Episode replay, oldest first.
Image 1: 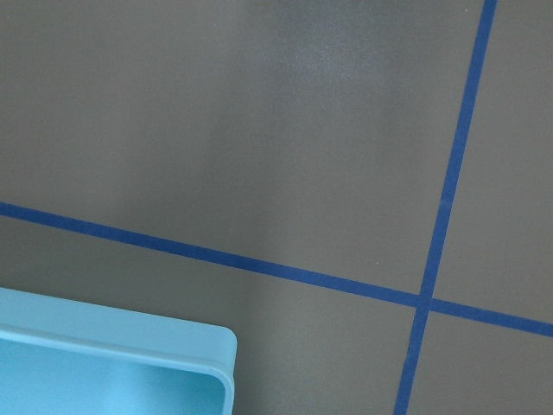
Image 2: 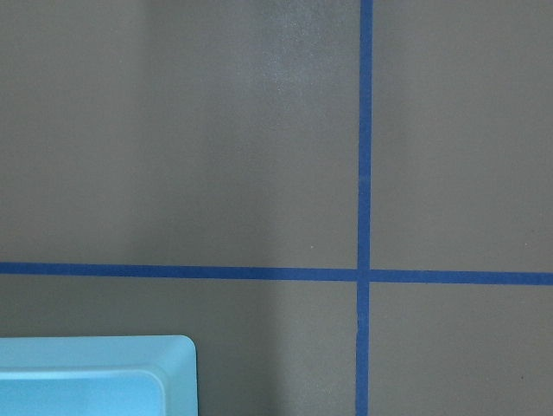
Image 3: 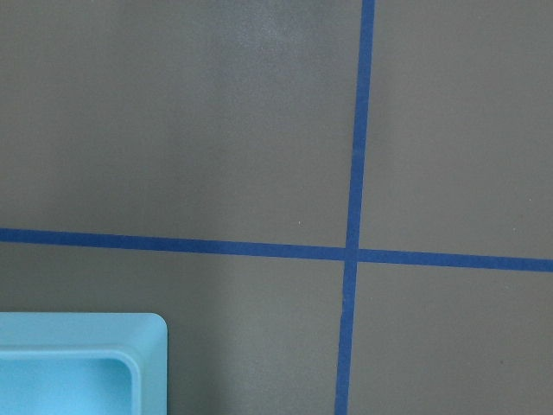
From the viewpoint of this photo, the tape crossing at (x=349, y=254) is 0.308 m away.
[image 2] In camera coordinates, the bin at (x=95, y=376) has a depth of 0.229 m.
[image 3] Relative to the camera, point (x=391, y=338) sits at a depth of 0.312 m.
